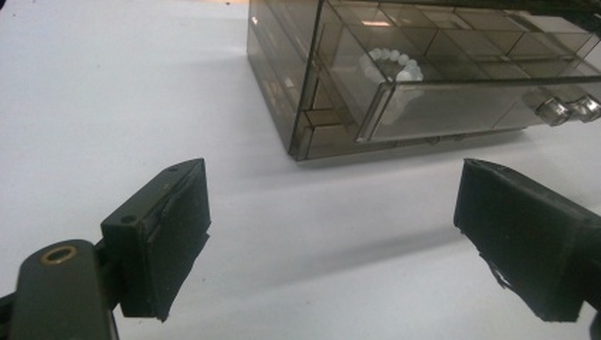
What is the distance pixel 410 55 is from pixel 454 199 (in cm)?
10.3

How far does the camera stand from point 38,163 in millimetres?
178

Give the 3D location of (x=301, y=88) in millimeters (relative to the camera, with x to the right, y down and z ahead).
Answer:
(0, -46, 172)

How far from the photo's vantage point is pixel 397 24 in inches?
6.93

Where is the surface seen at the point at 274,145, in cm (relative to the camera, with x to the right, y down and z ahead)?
(-1.9, -1.8, 21.9)

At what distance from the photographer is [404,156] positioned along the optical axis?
0.234 m

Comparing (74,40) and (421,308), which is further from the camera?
(74,40)

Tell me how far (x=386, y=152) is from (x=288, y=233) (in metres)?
0.105

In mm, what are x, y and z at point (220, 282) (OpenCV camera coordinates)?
(-39, 55, 151)

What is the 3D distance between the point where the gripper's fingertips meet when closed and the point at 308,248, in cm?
6.8

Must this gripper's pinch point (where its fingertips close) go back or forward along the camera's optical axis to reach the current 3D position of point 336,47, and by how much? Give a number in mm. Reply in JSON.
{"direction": "forward", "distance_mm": 29}

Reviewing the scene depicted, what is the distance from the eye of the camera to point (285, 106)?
20.1 cm

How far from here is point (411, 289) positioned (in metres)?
0.165

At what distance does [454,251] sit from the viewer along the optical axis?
18.6 centimetres

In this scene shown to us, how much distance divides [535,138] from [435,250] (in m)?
0.189

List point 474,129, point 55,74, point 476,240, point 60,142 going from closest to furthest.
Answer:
point 476,240 < point 474,129 < point 60,142 < point 55,74

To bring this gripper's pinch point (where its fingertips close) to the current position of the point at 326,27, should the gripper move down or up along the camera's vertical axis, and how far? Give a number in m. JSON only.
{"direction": "up", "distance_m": 0.075}

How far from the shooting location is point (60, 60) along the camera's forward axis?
244 millimetres

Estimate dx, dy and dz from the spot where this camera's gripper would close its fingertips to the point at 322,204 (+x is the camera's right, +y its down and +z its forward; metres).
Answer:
(0.004, 0.014, 0.079)

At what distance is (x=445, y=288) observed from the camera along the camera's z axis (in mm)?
169

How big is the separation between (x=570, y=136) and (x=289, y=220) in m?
0.303

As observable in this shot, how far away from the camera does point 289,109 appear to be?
0.641 ft

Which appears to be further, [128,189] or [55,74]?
[55,74]

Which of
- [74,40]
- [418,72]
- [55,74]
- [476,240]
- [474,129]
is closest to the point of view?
[476,240]

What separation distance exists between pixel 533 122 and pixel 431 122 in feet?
0.233

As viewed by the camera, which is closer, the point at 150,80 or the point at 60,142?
the point at 60,142

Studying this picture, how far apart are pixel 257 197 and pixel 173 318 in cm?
7.7
